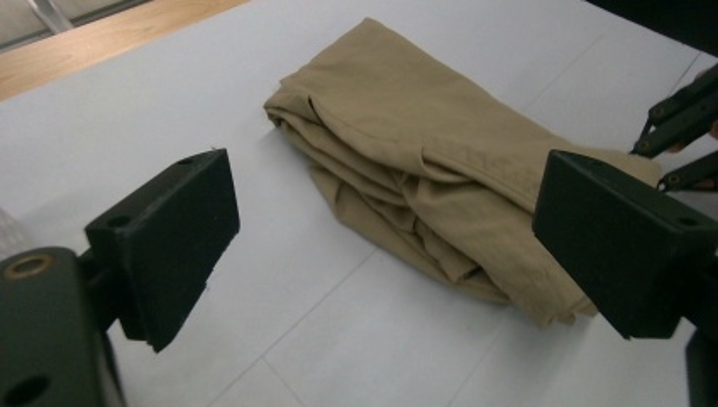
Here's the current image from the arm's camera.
For my depth test, please say which of pixel (43, 192) and pixel (183, 243) is the farther object.
A. pixel (43, 192) B. pixel (183, 243)
A
Need the closer of pixel (388, 345) and pixel (461, 95) to the camera.
A. pixel (461, 95) B. pixel (388, 345)
B
What's the depth of pixel (464, 219) in this frame?
A. 204 millimeters B. 304 millimeters C. 453 millimeters D. 675 millimeters
A
Guess how far pixel (398, 85) is from the lens.
A. 750 millimeters B. 467 millimeters C. 291 millimeters
C
Estimate the distance from the camera to pixel (275, 273).
A. 160 millimeters B. 234 millimeters C. 341 millimeters D. 497 millimeters
B
